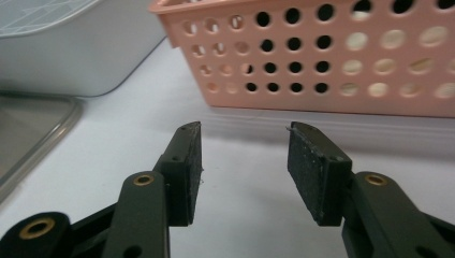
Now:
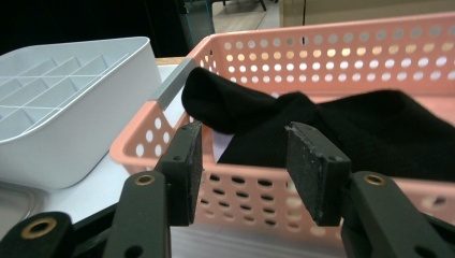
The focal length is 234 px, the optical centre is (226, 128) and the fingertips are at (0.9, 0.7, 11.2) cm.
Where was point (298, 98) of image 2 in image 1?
out of view
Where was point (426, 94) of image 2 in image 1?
out of view
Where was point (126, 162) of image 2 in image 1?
[163, 11]
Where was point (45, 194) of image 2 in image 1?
[82, 100]
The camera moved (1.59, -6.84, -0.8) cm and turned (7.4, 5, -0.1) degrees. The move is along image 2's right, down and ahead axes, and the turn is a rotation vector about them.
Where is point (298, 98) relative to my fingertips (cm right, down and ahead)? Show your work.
Same point in image 1: out of view, so can't triangulate
Depth: about 20.8 cm
Right of the camera = (x - centre x) * depth / focal length = (298 - 226) * 20.8 / 234 = 6.4 cm
Down from the camera = (y - centre y) * depth / focal length = (98 - 128) * 20.8 / 234 = -2.7 cm
Offset = (right, down, depth) - fingertips = (6.4, -2.7, 20.8) - (0.9, 0.7, 11.2) = (5.5, -3.4, 9.6) cm
Would the fingertips close on that exact spot? no
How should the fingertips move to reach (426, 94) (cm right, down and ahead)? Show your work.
Same point in image 1: out of view, so can't triangulate
Depth: about 25.6 cm
Right of the camera: about 22.1 cm
Down from the camera: about -3.8 cm
Offset = (right, down, depth) - fingertips = (22.1, -3.8, 25.6) - (0.9, 0.7, 11.2) = (21.2, -4.5, 14.4) cm
Would the fingertips close on that exact spot? no
